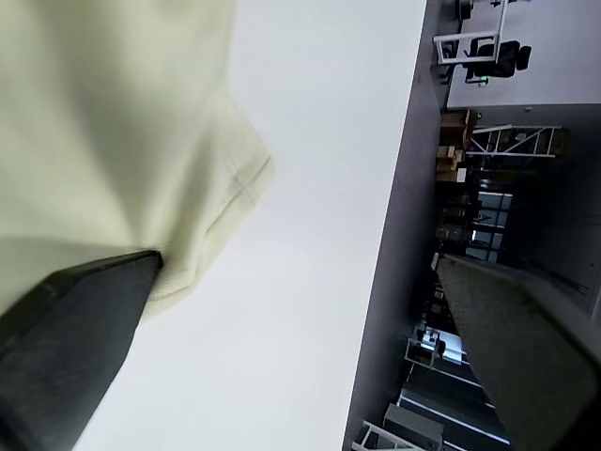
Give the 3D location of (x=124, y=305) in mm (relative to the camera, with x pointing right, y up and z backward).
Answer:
(-46, -17, -75)

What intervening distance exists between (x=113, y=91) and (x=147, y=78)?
0.49 inches

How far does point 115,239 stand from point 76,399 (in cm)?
4.5

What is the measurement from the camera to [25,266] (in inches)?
2.79

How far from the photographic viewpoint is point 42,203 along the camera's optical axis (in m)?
0.071

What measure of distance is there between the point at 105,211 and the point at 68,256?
1.5 centimetres

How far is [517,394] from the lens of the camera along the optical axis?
0.060 m

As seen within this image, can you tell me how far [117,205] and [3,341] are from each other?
0.166 ft

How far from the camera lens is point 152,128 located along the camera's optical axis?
9.2cm

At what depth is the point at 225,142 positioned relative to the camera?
11.9 centimetres

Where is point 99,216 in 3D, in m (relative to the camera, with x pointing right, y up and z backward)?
(-0.058, 0.007, -0.083)

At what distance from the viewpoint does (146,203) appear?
3.69 inches

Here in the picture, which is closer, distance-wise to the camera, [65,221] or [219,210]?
[65,221]

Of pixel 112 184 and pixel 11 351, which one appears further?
pixel 112 184

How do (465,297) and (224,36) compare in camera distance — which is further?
(224,36)

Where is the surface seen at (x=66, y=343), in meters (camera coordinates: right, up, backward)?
(-0.046, -0.020, -0.056)

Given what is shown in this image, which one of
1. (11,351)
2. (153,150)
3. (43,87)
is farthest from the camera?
(153,150)

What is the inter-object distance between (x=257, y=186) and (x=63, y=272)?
9.5 cm

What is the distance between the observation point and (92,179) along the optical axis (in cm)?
8.0

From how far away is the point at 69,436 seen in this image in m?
0.059

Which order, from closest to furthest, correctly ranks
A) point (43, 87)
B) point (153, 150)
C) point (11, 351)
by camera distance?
1. point (11, 351)
2. point (43, 87)
3. point (153, 150)

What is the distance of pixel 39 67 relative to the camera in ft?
0.215

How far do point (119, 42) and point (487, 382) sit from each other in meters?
0.134
